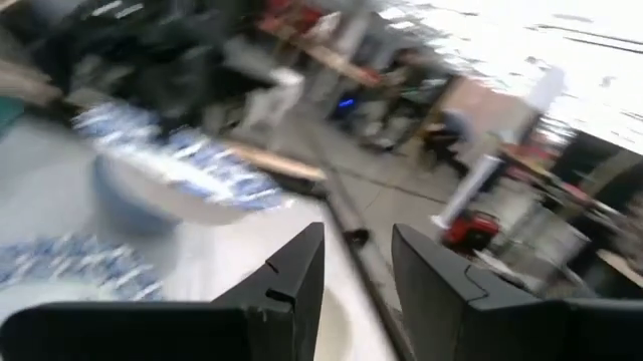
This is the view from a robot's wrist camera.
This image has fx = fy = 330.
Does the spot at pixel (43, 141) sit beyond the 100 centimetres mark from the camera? No.
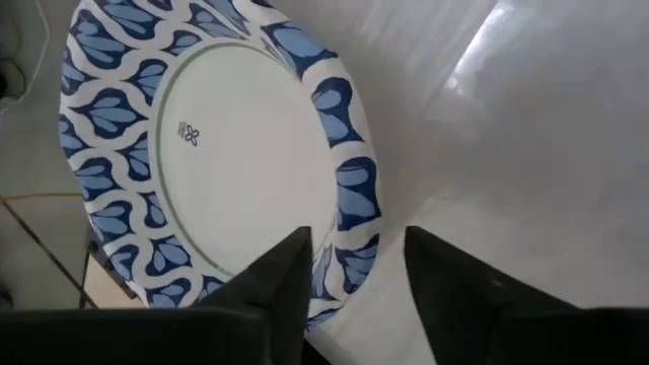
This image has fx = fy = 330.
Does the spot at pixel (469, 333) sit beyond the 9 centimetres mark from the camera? No.
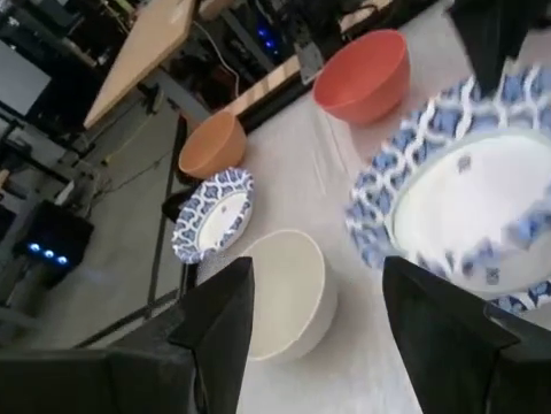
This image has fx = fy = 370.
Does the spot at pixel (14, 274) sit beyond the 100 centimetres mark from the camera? Yes.
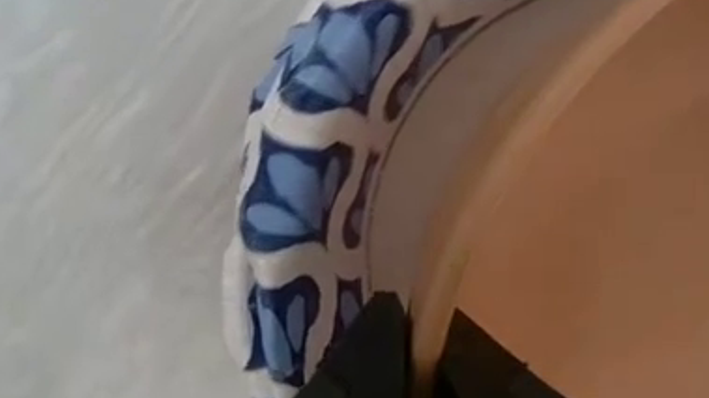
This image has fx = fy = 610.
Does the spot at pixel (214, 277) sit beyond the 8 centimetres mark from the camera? Yes.
